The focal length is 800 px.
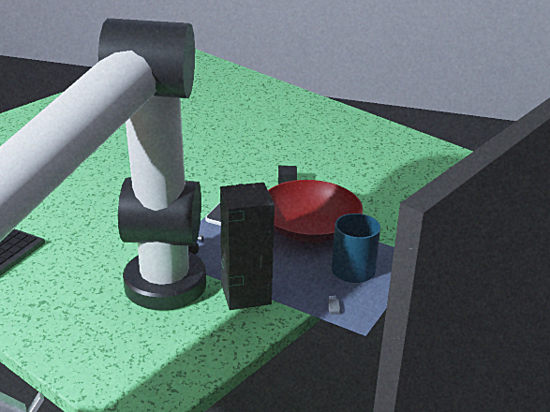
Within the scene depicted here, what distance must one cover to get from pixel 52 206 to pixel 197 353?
0.516 metres

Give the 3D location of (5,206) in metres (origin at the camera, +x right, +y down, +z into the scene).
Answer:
(-0.307, 0.001, 0.928)

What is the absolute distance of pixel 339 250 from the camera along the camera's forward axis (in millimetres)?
1365

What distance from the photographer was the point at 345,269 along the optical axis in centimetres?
137.4

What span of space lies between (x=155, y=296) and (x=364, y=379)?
47.12 inches

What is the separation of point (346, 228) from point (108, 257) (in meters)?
0.426

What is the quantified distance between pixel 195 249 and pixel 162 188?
0.789 feet

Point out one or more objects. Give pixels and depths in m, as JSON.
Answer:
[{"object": "bowl", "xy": [311, 209], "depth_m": 1.574}, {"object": "block", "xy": [287, 173], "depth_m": 1.629}, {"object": "box", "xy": [246, 244], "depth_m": 1.251}, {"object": "mug", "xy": [355, 251], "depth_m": 1.349}]

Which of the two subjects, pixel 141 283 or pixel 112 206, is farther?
pixel 112 206

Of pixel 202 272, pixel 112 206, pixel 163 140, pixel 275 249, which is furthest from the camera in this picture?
pixel 112 206

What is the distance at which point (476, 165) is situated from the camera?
0.630 meters

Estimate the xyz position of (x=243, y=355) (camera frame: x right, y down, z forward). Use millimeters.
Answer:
(-49, 229, 1223)

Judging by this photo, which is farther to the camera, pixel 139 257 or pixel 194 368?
pixel 139 257

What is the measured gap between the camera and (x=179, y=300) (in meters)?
1.301

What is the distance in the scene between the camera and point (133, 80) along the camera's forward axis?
3.472 ft

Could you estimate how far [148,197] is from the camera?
1221mm

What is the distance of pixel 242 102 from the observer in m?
2.007

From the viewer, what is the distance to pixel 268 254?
1.271 metres
